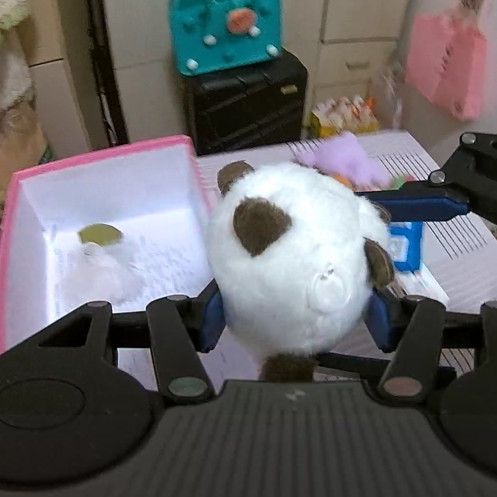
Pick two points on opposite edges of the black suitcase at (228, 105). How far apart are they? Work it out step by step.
True size ≈ 35.3 cm
Endpoints: (185, 112), (305, 93)
Size in the image = √((305 − 185)² + (112 − 93)²) = 121 px
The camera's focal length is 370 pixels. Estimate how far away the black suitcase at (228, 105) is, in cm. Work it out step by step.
Distance from the camera = focal length × true size ÷ size in the image = 370 × 35.3 ÷ 121 = 107.9 cm
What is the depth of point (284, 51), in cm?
106.1
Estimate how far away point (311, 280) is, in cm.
11.7
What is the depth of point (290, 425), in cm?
4.8
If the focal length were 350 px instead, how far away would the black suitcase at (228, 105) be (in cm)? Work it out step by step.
Distance from the camera = focal length × true size ÷ size in the image = 350 × 35.3 ÷ 121 = 102.1 cm
